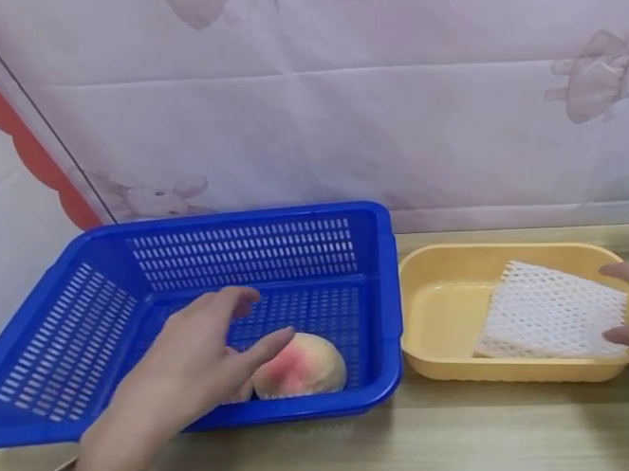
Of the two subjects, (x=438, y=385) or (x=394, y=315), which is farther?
(x=438, y=385)

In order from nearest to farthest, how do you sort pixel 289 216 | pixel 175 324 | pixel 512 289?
pixel 175 324, pixel 512 289, pixel 289 216

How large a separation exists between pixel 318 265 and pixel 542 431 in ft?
1.06

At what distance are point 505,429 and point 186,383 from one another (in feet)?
0.91

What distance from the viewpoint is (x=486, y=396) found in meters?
0.41

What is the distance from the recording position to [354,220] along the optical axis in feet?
1.72

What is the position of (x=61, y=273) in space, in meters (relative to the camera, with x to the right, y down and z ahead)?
(-0.248, 0.044, 0.529)

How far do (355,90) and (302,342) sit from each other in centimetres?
29.1

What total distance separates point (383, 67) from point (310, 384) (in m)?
0.35

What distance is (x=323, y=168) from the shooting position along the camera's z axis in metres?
0.57

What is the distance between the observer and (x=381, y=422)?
16.47 inches

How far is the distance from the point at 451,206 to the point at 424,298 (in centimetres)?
15.3

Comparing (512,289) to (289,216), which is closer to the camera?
(512,289)

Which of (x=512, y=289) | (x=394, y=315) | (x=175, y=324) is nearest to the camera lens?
(x=175, y=324)

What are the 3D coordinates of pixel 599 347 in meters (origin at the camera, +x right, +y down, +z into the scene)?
(0.249, 0.111, 0.358)

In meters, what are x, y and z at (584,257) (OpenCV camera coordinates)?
(0.307, 0.027, 0.473)

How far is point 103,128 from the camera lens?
1.858ft

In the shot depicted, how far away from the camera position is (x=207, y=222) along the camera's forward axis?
560 millimetres

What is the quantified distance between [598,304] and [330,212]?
0.30m

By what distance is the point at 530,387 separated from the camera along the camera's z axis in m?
0.40

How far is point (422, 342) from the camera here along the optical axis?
46.5 centimetres

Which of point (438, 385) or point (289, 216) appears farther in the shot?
point (289, 216)

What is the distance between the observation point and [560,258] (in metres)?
0.48
